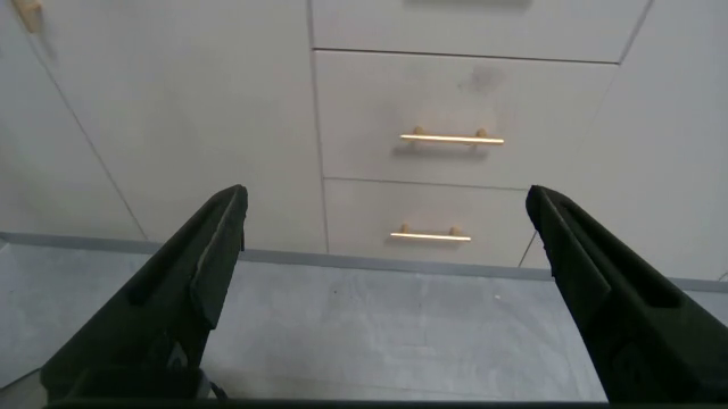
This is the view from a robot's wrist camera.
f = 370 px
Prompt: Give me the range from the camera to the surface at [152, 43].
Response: 0.512 meters.

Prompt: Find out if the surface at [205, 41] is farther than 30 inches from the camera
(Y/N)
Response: N.

